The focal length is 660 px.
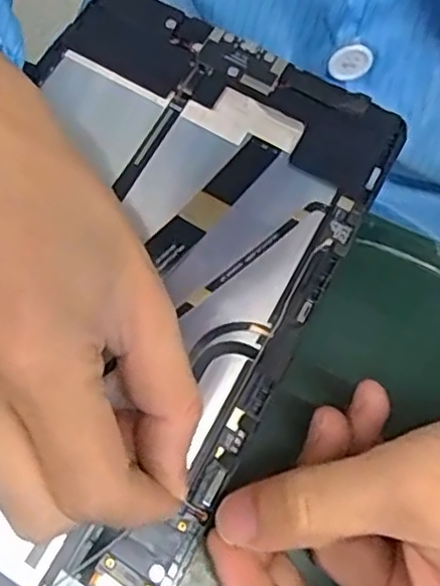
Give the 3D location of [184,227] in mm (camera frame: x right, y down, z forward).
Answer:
(-14, -27, 258)

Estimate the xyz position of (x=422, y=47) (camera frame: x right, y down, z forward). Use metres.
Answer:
(0.092, -0.114, 0.302)

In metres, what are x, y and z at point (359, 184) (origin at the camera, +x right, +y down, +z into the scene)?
(0.056, -0.045, 0.272)

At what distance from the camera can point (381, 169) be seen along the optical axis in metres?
0.28

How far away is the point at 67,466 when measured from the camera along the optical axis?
0.17m

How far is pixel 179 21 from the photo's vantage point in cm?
28.1

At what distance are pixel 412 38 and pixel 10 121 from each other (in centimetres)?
19.4

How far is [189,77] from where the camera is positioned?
0.27 metres

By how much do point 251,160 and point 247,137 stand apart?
1.1 cm

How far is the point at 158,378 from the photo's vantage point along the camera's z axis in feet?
0.68

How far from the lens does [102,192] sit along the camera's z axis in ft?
0.65

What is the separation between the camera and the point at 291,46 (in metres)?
0.31

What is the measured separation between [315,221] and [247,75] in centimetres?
7.1

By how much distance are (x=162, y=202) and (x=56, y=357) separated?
0.11 meters

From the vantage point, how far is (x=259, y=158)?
27.0 centimetres

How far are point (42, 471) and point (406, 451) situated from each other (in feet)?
0.34

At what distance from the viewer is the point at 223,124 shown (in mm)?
272

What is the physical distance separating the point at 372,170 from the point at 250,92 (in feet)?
0.20
